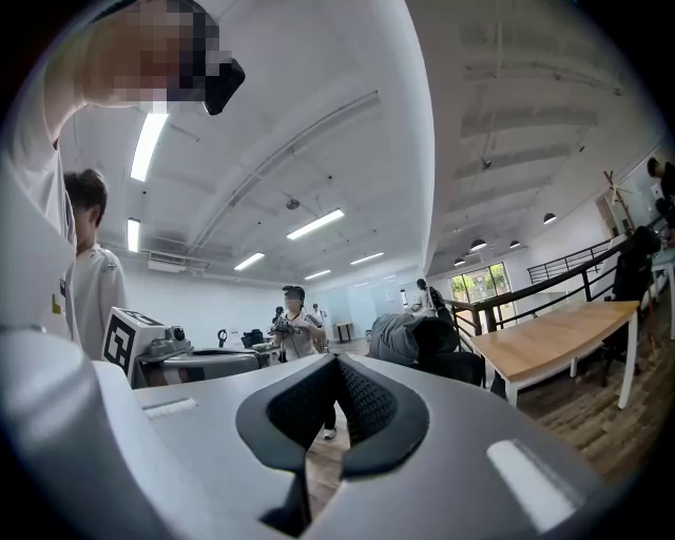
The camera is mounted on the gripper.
Kindly provide the distance between point (348, 201) and point (244, 139). Use m. Use a full sentence.
Answer:
Point (348, 201) and point (244, 139) sit about 2.52m from each other.
From this vantage point, how far off is point (304, 188)? Use m. Use a full sentence.
Answer:
The estimated depth of point (304, 188) from the camera is 2.91m.
What's the z-distance of point (289, 236) from the camera? Use m. Use a full sentence.
Answer:
Relative to the camera, point (289, 236) sits at a depth of 3.04m.
depth of point (319, 195)
Use m. Use a full sentence.
Answer:
From the viewpoint of this photo, point (319, 195) is 3.20m away.
